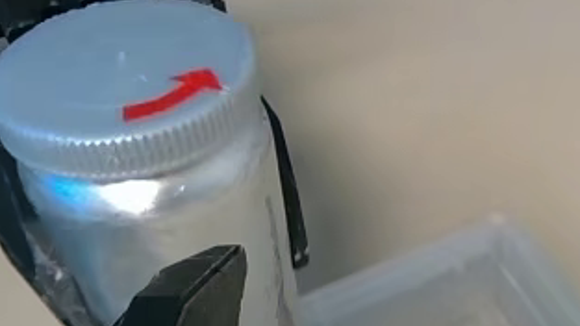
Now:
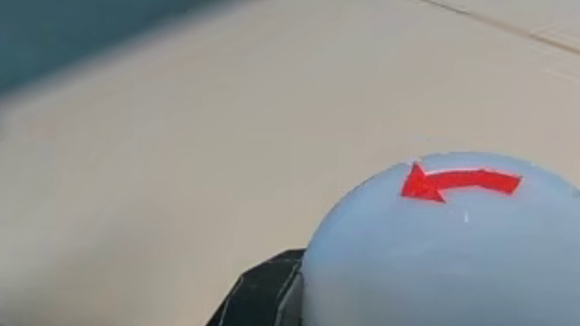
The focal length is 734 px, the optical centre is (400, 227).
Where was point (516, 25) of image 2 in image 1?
out of view
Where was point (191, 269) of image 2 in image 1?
[411, 25]
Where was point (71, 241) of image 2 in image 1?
out of view
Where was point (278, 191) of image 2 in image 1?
out of view
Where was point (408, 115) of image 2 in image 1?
out of view
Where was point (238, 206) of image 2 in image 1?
out of view
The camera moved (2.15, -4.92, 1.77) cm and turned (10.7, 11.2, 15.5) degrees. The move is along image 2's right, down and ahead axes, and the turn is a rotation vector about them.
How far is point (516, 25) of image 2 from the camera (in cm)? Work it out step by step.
Match in image 1: out of view, so can't triangulate
Depth: about 61.1 cm
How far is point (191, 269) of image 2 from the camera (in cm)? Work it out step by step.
Match in image 1: (411, 25)
Lens distortion: small
Without the rotation = (411, 25) rotated by (-10.7, -11.2, -15.5) degrees = (233, 186)
Shift in y = 186 - 269 = -83 px
Pixels from centre = 186 - 227 = -41 px
Depth = (focal length * move down - pixels from centre * move ahead) / shift = (734 * (-4.92) - (-41) * 1.77) / (-83) = (-3611.28 - (-72.57)) / (-83) = -3538.71 / (-83) = 42.6 cm
